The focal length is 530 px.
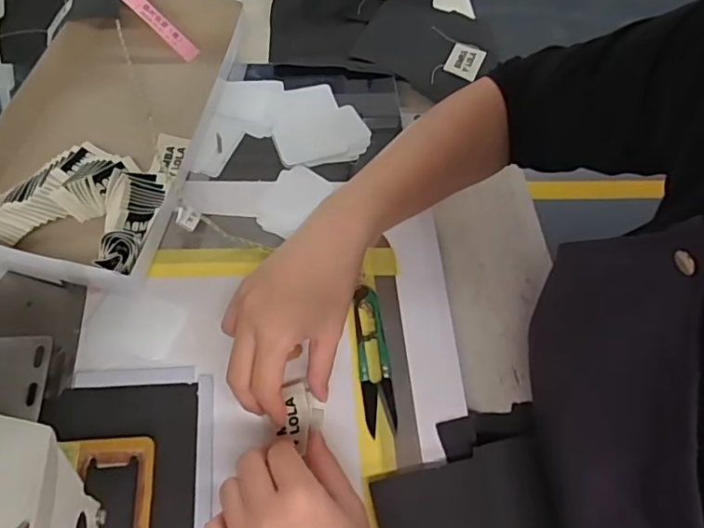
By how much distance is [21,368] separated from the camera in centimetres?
34.8

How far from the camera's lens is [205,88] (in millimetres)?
492

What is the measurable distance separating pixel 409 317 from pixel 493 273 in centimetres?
9.5

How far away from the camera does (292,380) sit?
38.6cm

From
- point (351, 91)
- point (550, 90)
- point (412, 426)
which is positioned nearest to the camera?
point (550, 90)

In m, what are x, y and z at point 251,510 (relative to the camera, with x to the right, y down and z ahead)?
(-0.054, 0.130, 0.288)

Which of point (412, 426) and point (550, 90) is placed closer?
point (550, 90)

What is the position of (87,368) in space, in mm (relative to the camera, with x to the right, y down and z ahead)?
(-189, 74, 368)

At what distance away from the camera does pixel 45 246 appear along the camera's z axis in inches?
15.73

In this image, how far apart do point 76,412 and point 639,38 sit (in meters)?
0.421

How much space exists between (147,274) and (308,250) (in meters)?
0.150

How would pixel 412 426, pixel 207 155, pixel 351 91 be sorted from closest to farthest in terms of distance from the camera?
pixel 412 426
pixel 207 155
pixel 351 91

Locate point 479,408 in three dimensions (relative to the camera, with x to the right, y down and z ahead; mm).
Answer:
(94, 107, 417)

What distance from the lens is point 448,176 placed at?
1.290 ft

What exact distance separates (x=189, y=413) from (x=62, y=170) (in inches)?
8.85

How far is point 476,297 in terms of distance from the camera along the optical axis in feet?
1.490

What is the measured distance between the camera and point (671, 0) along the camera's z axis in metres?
2.285

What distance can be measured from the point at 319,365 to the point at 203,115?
0.854 feet

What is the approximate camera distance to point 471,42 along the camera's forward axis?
592mm

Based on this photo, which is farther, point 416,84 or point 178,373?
point 416,84

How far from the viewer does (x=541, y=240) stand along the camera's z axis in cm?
50.1

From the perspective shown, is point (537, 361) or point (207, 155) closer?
point (537, 361)

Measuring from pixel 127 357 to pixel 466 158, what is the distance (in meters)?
0.287
